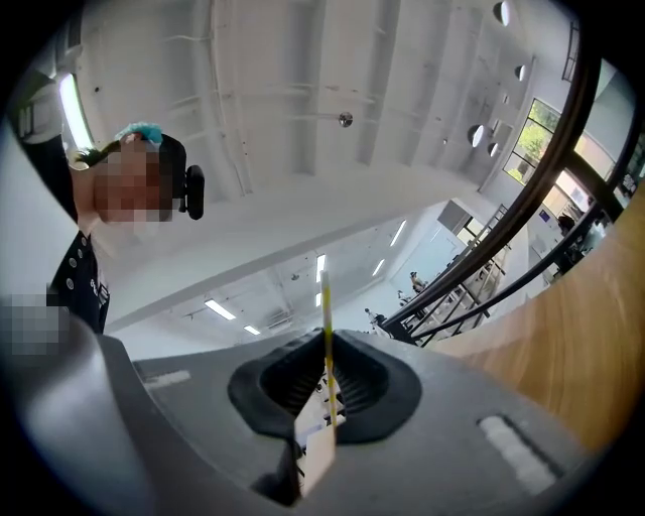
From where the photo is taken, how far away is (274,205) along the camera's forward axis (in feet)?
6.993

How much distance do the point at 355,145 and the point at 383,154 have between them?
80.3 centimetres

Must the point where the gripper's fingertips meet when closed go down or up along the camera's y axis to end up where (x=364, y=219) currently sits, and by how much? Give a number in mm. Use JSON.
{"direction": "up", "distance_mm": 574}

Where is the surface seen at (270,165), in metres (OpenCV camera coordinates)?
(-0.879, -1.458, 2.206)

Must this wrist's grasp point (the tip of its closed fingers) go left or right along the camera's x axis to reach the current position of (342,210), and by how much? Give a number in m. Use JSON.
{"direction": "right", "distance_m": 0.261}

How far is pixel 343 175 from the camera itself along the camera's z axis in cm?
277.9

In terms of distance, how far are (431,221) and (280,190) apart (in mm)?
4693

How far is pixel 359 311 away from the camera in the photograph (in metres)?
5.499

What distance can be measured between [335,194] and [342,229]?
777mm

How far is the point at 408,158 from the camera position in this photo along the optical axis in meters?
3.299

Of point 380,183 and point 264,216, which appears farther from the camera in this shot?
point 380,183

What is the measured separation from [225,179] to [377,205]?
238.4cm

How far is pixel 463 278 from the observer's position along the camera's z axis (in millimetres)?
581

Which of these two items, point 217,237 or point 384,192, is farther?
point 384,192

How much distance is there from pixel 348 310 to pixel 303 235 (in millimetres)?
4487

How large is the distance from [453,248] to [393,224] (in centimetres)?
209.4

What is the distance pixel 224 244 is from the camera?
5.535 ft

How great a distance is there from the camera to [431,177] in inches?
133.06

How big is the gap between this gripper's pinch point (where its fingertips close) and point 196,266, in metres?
2.042

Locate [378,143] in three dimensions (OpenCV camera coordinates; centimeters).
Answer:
(114.7, -239.9, 276.0)

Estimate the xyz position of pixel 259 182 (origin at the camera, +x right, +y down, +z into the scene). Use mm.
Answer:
(-1082, -1205, 2292)

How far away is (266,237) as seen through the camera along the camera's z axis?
1799 millimetres

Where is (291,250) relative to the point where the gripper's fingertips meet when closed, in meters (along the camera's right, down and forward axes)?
(-0.387, -0.114, 1.695)

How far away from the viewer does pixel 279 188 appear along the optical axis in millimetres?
2365

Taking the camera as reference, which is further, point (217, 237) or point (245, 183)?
point (245, 183)

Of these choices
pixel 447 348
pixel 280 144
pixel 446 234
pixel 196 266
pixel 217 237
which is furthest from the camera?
pixel 446 234

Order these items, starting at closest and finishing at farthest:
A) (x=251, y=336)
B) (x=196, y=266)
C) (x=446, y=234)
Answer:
(x=196, y=266)
(x=446, y=234)
(x=251, y=336)
